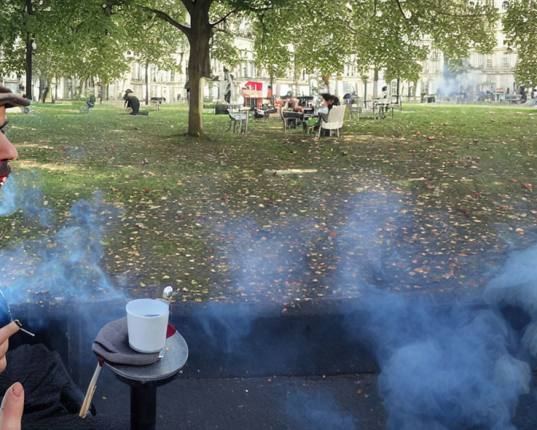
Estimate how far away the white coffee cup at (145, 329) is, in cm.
240.2
